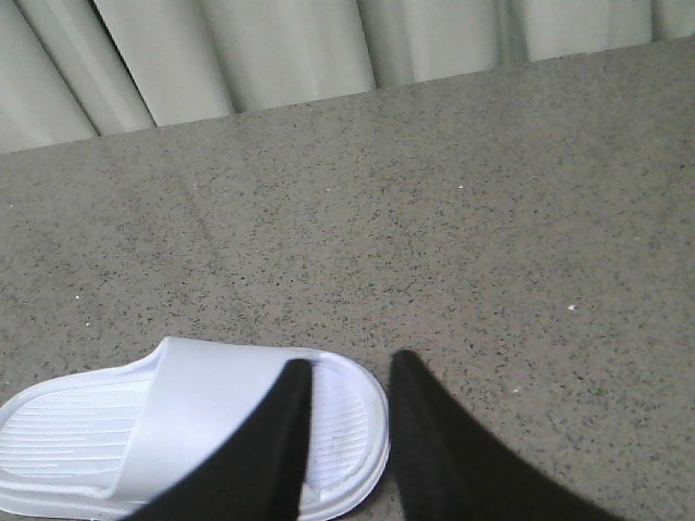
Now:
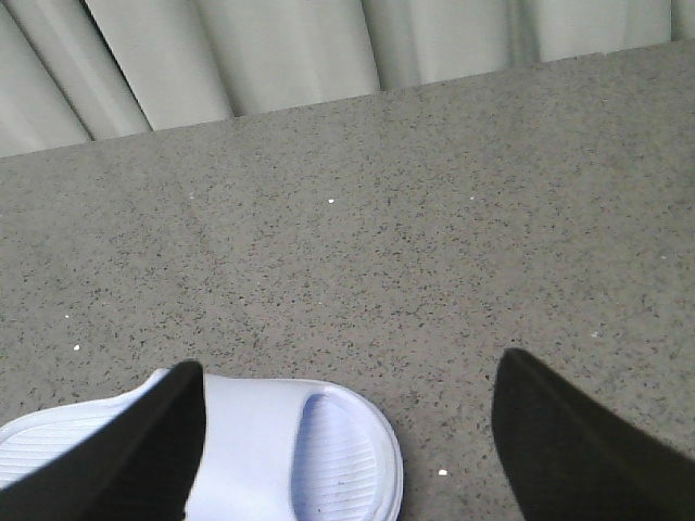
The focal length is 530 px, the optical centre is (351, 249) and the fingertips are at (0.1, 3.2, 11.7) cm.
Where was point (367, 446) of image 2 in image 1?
[359, 404]
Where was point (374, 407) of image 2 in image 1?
[367, 372]
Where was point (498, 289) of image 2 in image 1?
[483, 268]
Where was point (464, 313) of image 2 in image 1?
[451, 289]
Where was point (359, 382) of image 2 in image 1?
[353, 352]
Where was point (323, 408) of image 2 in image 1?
[319, 373]
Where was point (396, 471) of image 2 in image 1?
[385, 425]
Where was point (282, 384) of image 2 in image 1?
[282, 350]
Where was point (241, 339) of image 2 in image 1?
[243, 315]
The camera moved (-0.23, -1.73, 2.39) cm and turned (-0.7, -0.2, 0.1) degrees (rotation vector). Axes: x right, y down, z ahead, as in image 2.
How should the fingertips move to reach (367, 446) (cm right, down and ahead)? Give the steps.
In image 1: (359, 404)
Lens distortion: small
With the camera's turn undone = (359, 404) rotated by (0.7, 0.2, -0.1) degrees = (361, 397)
Disparity in y = 397 - 446 = -49 px
Pixels from centre = 397 - 249 = 148 px
Depth = (focal length · move down - pixels from centre · move ahead) / disparity = (530 · (-1.73) - 148 · 2.39) / (-49) = (-916.9 - 353.72) / (-49) = -1270.62 / (-49) = 25.9 cm
Right of the camera = (x - centre x) · depth / focal length = (367 - 351) · 25.9 / 530 = 0.8 cm
Down from the camera = (y - centre y) · depth / focal length = (446 - 249) · 25.9 / 530 = 9.6 cm
Offset = (right, down, depth) - fingertips = (0.8, 9.6, 25.9) - (0.1, 3.2, 11.7) = (0.7, 6.4, 14.2) cm
Between the fingers? no
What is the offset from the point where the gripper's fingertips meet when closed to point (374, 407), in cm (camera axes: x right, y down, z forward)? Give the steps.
In image 1: (367, 372)
Lens distortion: small
With the camera's turn undone = (367, 372) rotated by (0.7, 0.2, -0.1) degrees = (369, 365)
Disparity in y = 365 - 407 = -42 px
Pixels from centre = 365 - 249 = 116 px
Depth = (focal length · move down - pixels from centre · move ahead) / disparity = (530 · (-1.73) - 116 · 2.39) / (-42) = (-916.9 - 277.24) / (-42) = -1194.14 / (-42) = 28.4 cm
Right of the camera = (x - centre x) · depth / focal length = (374 - 351) · 28.4 / 530 = 1.2 cm
Down from the camera = (y - centre y) · depth / focal length = (407 - 249) · 28.4 / 530 = 8.5 cm
Offset = (right, down, depth) - fingertips = (1.2, 8.5, 28.4) - (0.1, 3.2, 11.7) = (1.1, 5.3, 16.7) cm
Between the fingers? no
